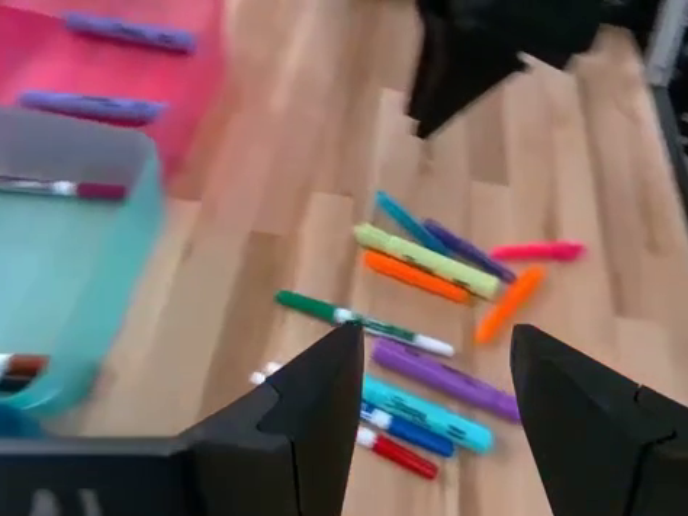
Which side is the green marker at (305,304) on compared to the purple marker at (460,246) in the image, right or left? left
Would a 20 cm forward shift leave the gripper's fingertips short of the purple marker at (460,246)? yes
